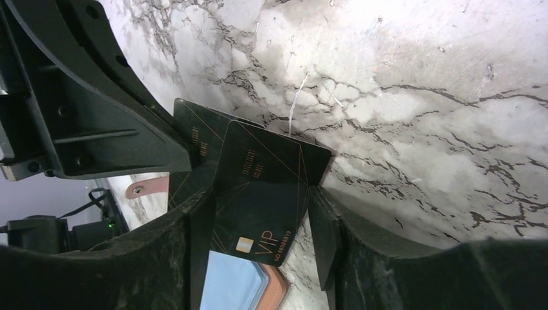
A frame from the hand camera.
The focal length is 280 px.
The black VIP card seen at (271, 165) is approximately 5.3 cm in width.
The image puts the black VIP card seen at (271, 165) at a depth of 14.7 cm.
